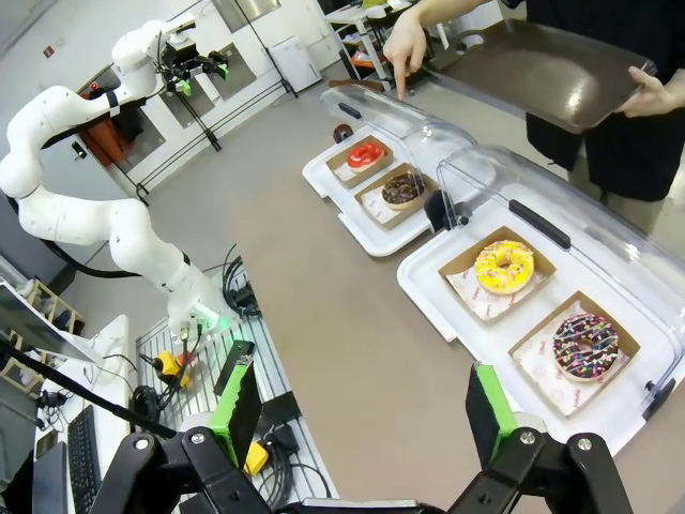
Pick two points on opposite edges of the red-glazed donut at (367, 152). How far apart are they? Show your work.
Actual size ≈ 8.9 cm
Edge pixels: (348, 160), (382, 149)
Size in pixels = sqrt((382 - 348)^2 + (160 - 149)^2) = 36 px
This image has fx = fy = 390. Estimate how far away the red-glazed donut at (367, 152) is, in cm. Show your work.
Depth = focal length * actual size / size in pixels = 390 * 8.9 / 36 = 96.4 cm
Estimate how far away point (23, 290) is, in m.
2.550
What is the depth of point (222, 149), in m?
3.774
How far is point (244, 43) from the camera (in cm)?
356.7
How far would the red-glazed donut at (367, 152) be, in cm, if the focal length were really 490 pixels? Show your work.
Depth = focal length * actual size / size in pixels = 490 * 8.9 / 36 = 121.1 cm
